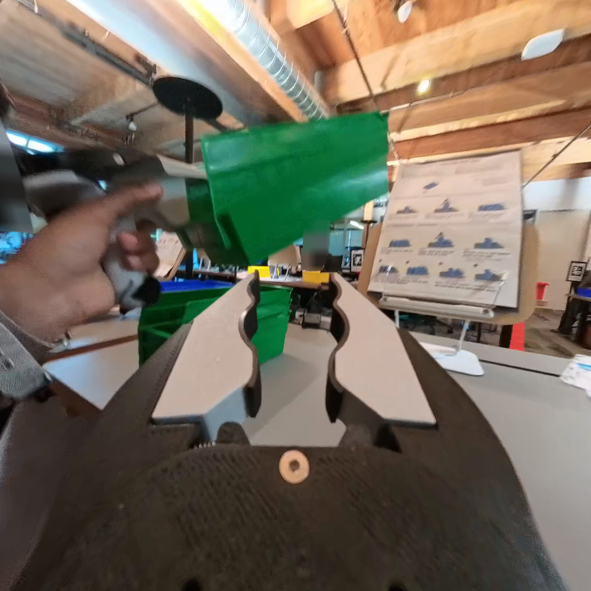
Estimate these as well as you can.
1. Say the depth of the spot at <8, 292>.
15.8 cm
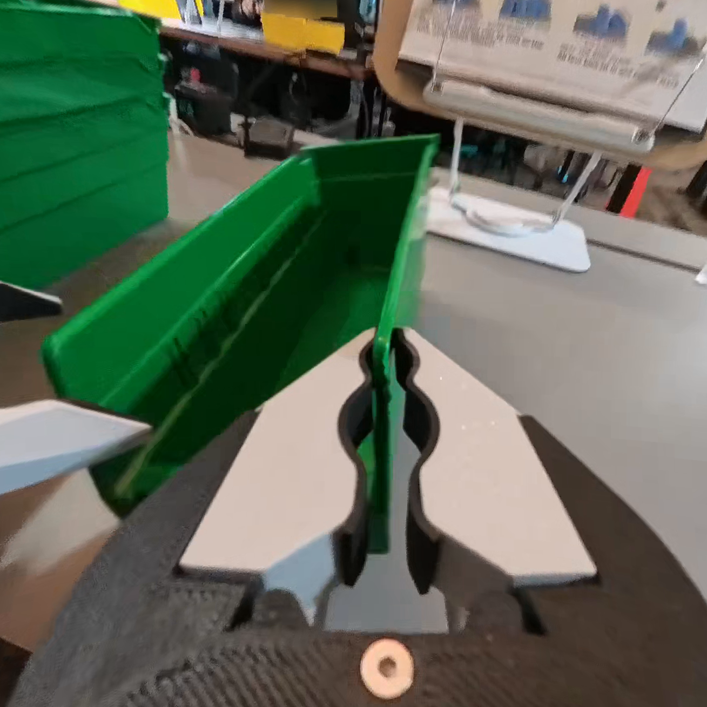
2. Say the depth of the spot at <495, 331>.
35.2 cm
